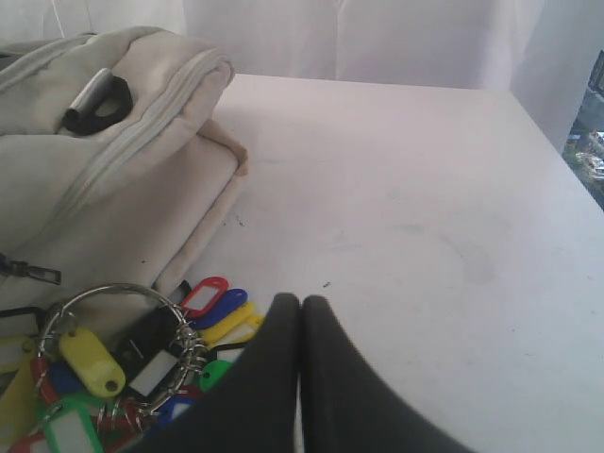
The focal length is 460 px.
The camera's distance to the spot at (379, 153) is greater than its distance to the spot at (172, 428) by 457 millimetres.
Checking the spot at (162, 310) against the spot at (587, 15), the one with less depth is the spot at (162, 310).
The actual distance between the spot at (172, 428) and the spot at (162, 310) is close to 255 millimetres.
